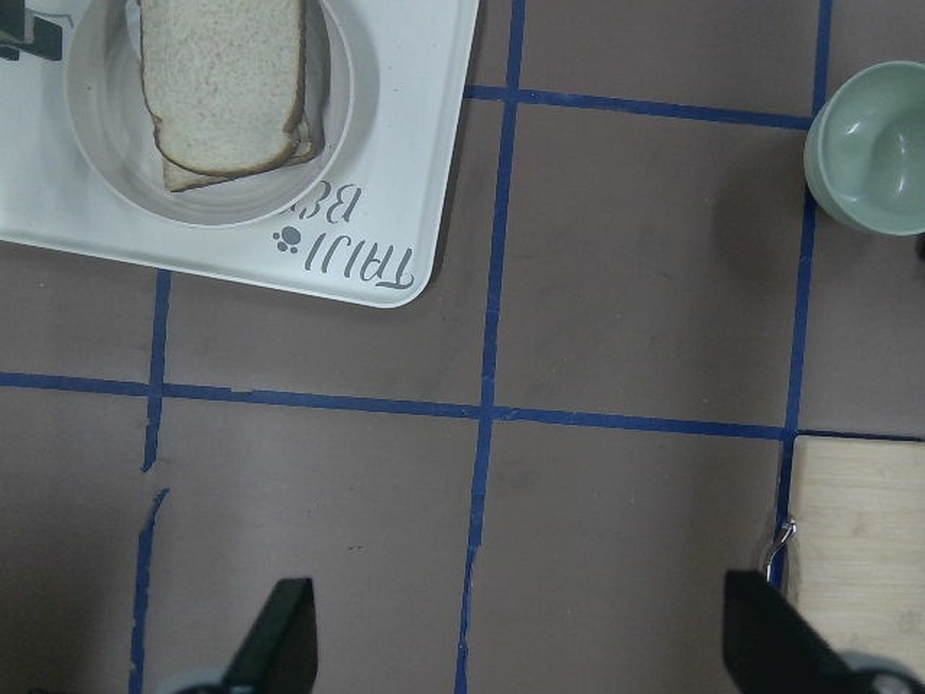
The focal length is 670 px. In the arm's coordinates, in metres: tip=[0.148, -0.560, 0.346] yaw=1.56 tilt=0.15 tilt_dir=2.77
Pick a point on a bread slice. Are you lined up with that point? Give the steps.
Bread slice: at (223, 61)
Spot straight below the gripper: (459, 438)
Offset right in the image ≈ -0.154 m
Offset up in the image ≈ 0.260 m
Image right, in the arm's axes = (cos(yaw), sin(yaw)) = (cos(1.56), sin(1.56)) = (0.011, 1.000)
Image up, in the arm's axes = (-sin(yaw), cos(yaw)) = (-1.000, 0.011)
Move = offset right · image right + offset up · image up = -0.154 · (0.011, 1.000) + 0.260 · (-1.000, 0.011) = (-0.262, -0.151) m
Target = tip + move = (0.148, -0.560) + (-0.262, -0.151) = (-0.114, -0.711) m
Distance to move = √((-0.262)² + (-0.151)²) = 0.302 m
Lined up (within 0.02 m)? 0.302 ≥ 0.02, so no
